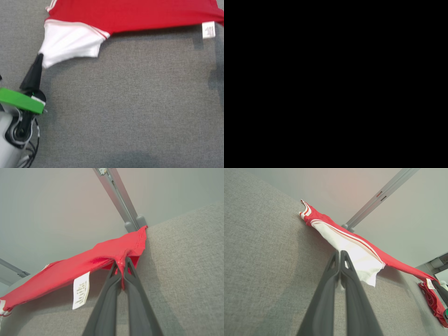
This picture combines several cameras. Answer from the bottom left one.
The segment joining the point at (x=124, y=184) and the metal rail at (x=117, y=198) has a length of 6 cm.
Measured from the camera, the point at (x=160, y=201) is 49 cm away.
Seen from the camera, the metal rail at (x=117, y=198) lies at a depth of 50 cm.
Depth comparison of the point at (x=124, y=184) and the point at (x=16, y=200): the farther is the point at (x=16, y=200).
